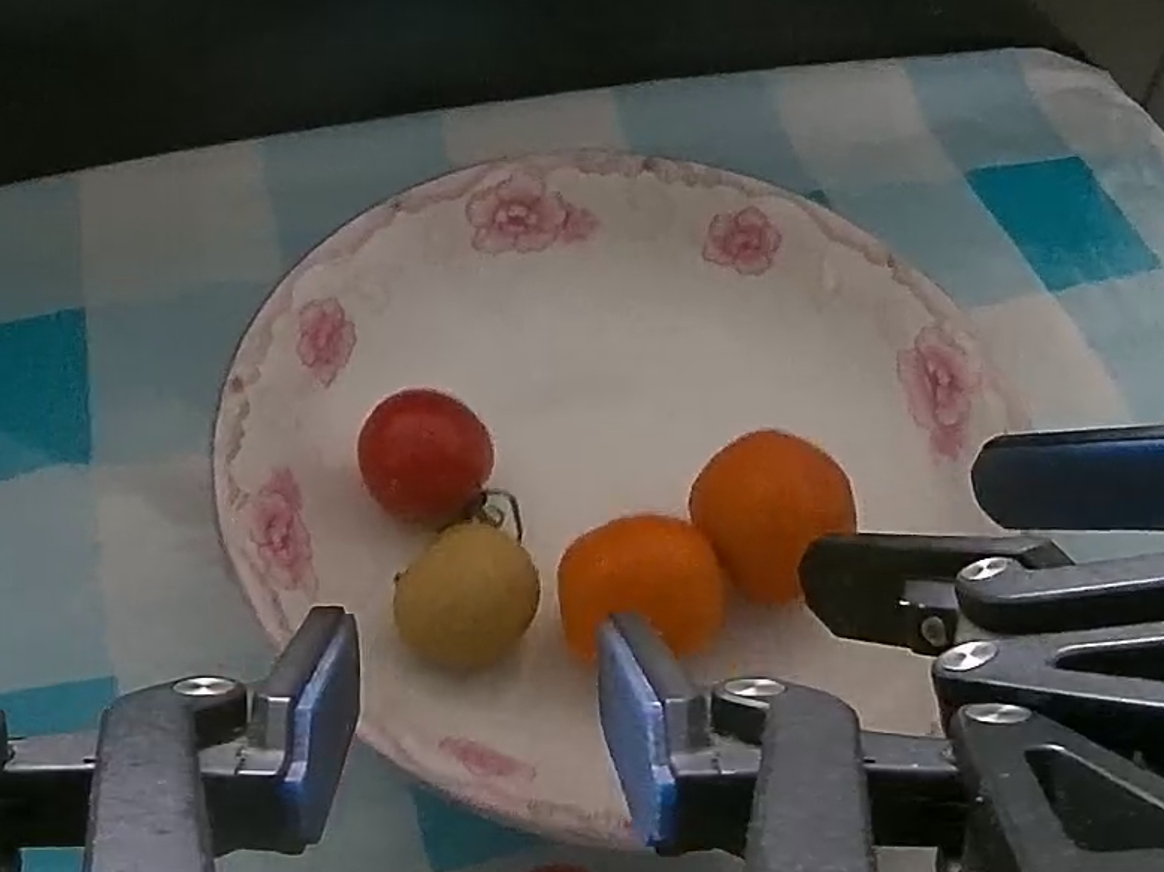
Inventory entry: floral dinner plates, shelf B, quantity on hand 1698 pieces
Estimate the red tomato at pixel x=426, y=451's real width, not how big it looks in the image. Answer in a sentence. The width across the red tomato at pixel x=426, y=451 works out to 0.029 m.
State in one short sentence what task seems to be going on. Robot grippers seem to be picking up or placing fruit on a plate.
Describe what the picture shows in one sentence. Robot grippers reach over a white plate with pink flowers that holds a red, a yellow-green and some orange round fruits, on a blue and white checked tablecloth.
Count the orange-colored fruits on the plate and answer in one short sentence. There are two orange-colored fruits on the plate.
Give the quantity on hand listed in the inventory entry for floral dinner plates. 1698 pieces
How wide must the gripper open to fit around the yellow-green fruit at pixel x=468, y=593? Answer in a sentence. The physical width of the yellow-green fruit at pixel x=468, y=593 comes out to 0.031 m.
